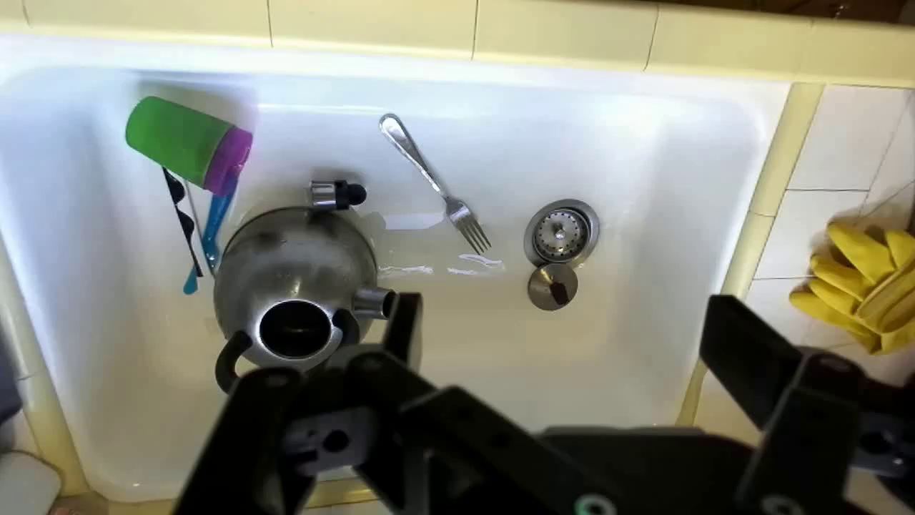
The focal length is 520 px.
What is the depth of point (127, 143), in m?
0.53
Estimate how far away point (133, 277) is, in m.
0.62
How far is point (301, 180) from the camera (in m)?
0.62
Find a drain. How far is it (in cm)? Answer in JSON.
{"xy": [560, 234], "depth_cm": 73.6}
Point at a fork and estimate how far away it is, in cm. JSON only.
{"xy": [462, 217], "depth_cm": 67.7}
